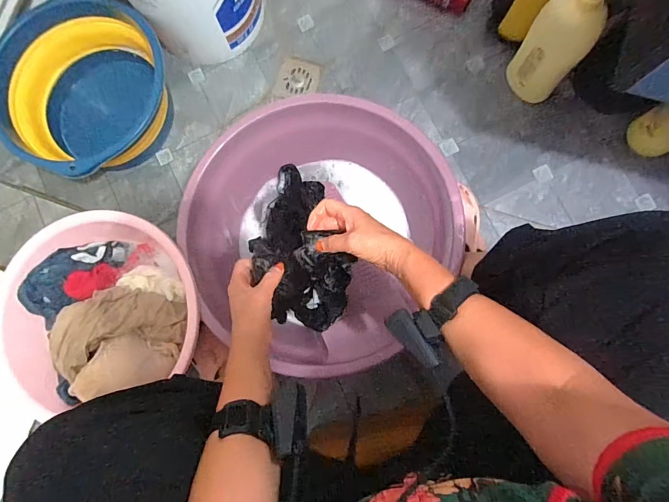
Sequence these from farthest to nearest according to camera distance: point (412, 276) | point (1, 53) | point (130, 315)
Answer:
point (1, 53) > point (130, 315) > point (412, 276)

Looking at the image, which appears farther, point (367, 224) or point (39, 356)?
point (39, 356)

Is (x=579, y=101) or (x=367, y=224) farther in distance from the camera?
(x=579, y=101)

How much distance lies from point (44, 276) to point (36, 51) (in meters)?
0.50

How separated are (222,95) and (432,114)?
48.6 centimetres

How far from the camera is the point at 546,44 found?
0.70 metres

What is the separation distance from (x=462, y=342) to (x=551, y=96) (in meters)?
0.69

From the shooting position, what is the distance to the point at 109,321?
59.7cm

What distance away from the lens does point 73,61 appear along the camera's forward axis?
83.7 centimetres

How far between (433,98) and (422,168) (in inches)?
10.17

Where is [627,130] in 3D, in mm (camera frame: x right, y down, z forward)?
(603, -248, 807)

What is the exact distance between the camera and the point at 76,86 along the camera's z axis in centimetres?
85.5

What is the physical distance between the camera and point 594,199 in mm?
823

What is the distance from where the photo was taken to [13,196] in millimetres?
798

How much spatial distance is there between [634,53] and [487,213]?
379 mm

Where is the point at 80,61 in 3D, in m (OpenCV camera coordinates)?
(-0.583, -0.436, 0.851)

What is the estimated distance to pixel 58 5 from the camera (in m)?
0.78

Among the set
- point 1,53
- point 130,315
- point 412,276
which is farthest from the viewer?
point 1,53

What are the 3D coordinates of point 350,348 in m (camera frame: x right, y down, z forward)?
(0.026, 0.162, 0.637)

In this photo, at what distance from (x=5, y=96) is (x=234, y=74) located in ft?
1.53

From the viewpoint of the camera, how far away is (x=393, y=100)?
0.86 m

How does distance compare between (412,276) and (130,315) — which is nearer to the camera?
(412,276)

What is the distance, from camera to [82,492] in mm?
359
